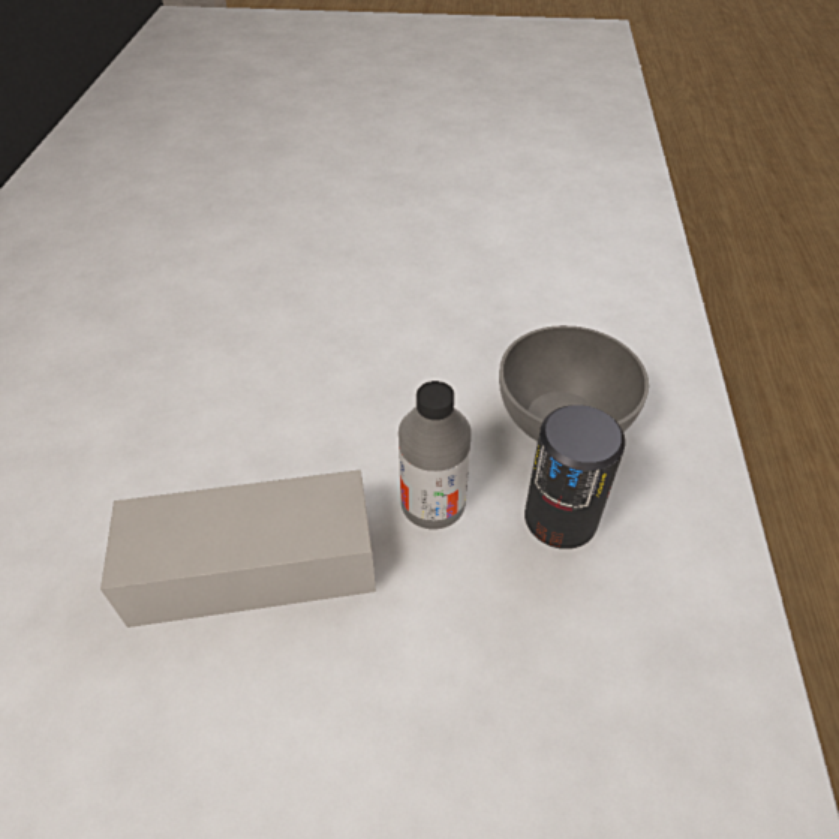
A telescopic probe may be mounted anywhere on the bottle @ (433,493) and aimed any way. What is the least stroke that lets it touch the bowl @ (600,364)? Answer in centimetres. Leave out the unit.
6.6
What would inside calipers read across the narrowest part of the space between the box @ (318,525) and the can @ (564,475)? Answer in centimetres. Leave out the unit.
14.0
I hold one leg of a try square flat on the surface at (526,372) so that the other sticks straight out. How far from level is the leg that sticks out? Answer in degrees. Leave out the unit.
31
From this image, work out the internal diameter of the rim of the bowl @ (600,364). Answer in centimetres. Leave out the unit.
13.3
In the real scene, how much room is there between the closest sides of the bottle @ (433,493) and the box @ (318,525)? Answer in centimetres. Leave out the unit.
3.3
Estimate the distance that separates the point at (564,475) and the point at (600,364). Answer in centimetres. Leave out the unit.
22.0
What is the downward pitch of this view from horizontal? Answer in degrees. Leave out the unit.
49
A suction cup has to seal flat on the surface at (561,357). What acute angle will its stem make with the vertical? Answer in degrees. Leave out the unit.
64
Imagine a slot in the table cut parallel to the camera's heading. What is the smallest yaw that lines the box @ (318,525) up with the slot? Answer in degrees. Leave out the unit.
81
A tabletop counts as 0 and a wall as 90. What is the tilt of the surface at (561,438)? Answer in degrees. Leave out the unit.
0
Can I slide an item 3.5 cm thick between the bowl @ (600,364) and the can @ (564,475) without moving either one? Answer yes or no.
no
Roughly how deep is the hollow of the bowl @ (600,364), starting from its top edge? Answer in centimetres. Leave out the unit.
6.2
